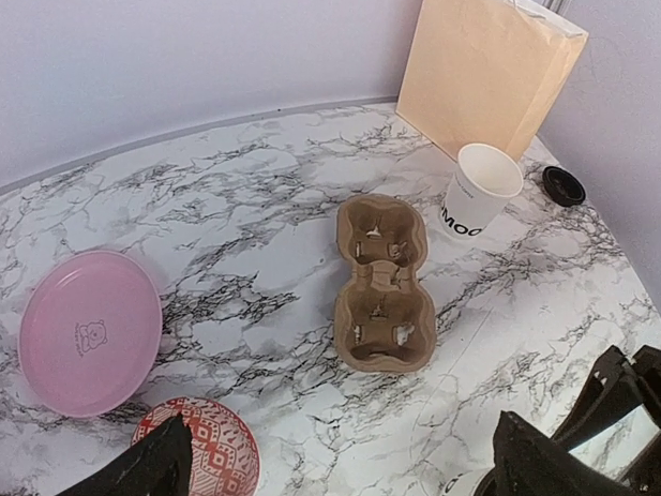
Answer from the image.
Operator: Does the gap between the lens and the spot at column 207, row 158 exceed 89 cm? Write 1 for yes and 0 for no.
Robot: 0
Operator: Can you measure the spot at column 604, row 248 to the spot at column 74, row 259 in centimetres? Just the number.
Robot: 79.5
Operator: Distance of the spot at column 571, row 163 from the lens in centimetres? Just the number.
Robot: 64.1
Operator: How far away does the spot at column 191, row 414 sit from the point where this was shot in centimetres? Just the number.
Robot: 29.9
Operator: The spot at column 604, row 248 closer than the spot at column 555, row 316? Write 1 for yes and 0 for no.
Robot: 0
